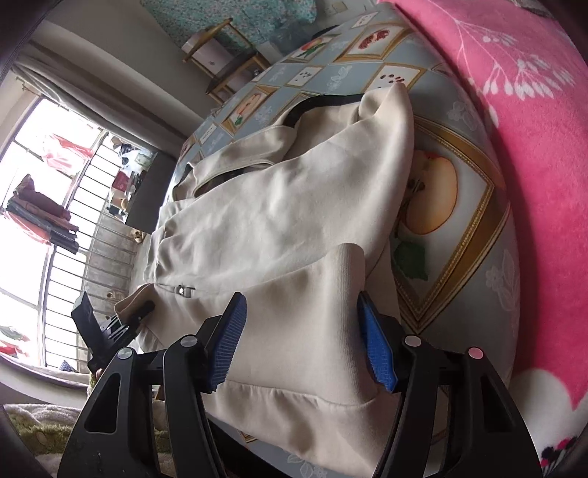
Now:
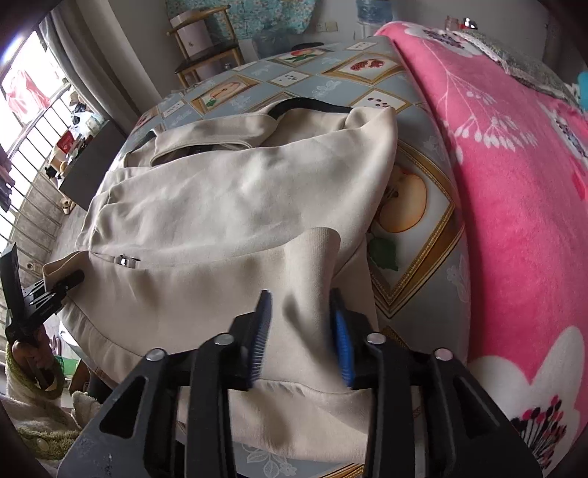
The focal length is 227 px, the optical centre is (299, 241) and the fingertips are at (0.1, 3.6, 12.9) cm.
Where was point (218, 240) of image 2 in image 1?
[253, 264]
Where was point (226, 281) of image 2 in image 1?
[257, 306]
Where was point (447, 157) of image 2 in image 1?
[480, 122]
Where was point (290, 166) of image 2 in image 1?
[308, 178]
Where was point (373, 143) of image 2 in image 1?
[387, 131]
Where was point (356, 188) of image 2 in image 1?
[374, 190]
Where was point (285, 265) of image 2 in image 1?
[308, 287]
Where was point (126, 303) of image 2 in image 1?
[188, 328]
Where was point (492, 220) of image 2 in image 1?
[542, 195]
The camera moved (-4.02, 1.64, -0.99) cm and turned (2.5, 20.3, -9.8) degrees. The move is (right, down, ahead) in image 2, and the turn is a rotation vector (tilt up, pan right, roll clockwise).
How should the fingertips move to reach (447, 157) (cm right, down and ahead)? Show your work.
Match in image 1: (480, 122)
Lens distortion: too large to triangulate
Estimated depth ≈ 18.2 cm
Right of the camera ≈ 15.0 cm
Down from the camera ≈ -8.5 cm
Offset = (right, down, depth) - fingertips = (15.0, -8.5, 18.2) - (0.1, 3.6, 12.9) = (14.9, -12.1, 5.3) cm
Between the fingers? no
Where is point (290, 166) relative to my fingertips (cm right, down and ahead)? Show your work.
Match in image 1: (308, 178)
Lens distortion: small
Without the rotation = (308, 178) rotated by (-2.5, -20.3, 9.8) degrees = (236, 182)
Shift in x = 236 - 290 = -54 px
Pixels from centre = 236 - 299 = -63 px
Depth = (focal length · move right - pixels from centre · move ahead) / shift = (227 · (-4.02) - (-63) · (-0.99)) / (-54) = (-912.54 - 62.37) / (-54) = -974.91 / (-54) = 18.1 cm
Right of the camera ≈ -0.8 cm
Down from the camera ≈ -6.2 cm
Offset = (right, down, depth) - fingertips = (-0.8, -6.2, 18.1) - (0.1, 3.6, 12.9) = (-0.9, -9.8, 5.2) cm
Between the fingers? no
